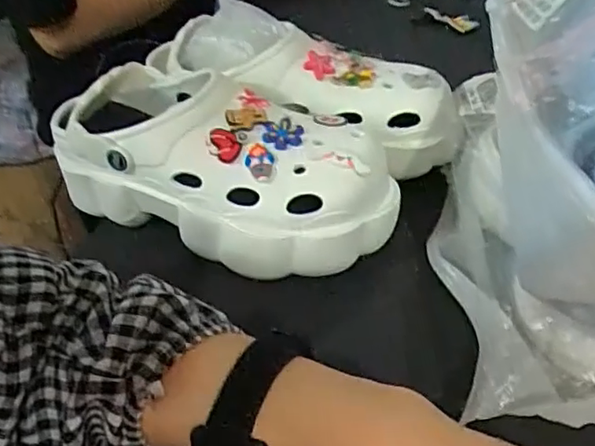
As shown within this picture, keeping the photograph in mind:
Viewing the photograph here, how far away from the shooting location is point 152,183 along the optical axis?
414mm

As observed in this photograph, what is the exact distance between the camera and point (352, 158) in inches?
15.67

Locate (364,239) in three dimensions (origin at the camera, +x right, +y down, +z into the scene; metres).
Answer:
(0.045, 0.011, 0.410)

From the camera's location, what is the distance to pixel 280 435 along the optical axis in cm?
24.6

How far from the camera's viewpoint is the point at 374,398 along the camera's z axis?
0.257 m

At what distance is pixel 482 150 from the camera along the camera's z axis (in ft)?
1.478

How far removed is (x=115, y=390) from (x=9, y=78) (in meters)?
1.108

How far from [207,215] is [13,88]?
973mm

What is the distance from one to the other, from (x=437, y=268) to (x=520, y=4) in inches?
7.14

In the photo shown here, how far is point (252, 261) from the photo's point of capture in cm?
40.9

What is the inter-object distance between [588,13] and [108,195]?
327mm

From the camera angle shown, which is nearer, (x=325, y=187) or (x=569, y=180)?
(x=569, y=180)

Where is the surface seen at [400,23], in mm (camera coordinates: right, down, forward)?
(135, -262, 804)

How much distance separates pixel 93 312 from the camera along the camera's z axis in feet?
0.939

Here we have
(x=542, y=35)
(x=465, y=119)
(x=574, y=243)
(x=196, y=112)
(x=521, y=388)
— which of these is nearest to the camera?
(x=574, y=243)

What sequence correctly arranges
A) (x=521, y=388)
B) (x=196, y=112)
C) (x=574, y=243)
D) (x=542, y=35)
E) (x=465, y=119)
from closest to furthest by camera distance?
(x=574, y=243)
(x=521, y=388)
(x=542, y=35)
(x=196, y=112)
(x=465, y=119)

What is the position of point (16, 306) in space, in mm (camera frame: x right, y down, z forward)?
(-132, 39, 289)

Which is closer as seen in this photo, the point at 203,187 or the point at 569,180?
the point at 569,180

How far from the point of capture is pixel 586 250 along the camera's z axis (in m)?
0.265

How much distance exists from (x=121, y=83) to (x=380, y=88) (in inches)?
7.86

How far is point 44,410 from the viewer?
29.7 cm

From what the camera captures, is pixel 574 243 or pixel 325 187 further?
pixel 325 187

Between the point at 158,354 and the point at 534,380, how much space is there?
19.7 centimetres
